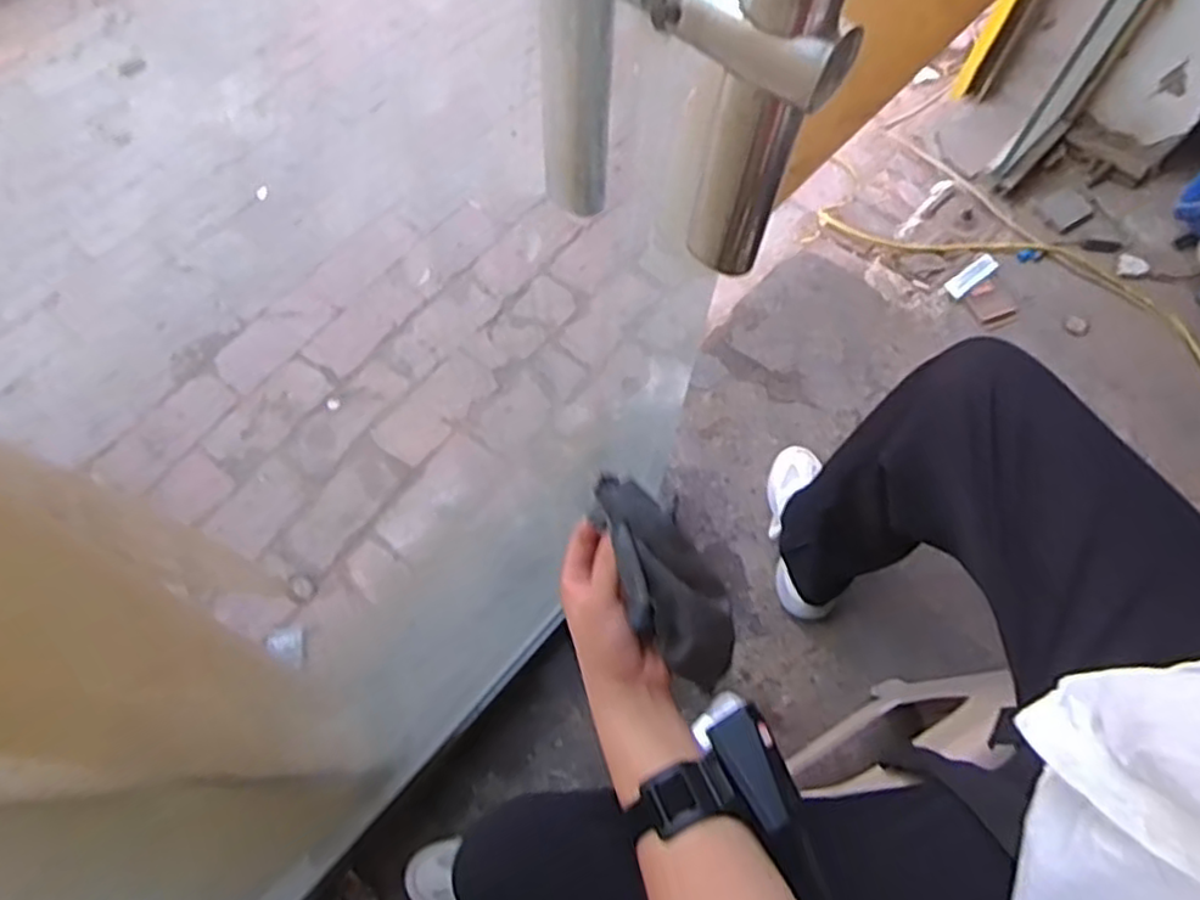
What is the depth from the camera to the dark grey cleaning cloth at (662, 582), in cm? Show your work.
Opposite edges: (593, 490), (728, 670)
Physical size across the view ~ 15.4 cm
Size in the image = sqrt((728 - 593)**2 + (670 - 490)**2) = 225 px
Focal length ~ 770 px
Depth = focal length * physical size / size in the image = 770 * 15.4 / 225 = 52.7 cm
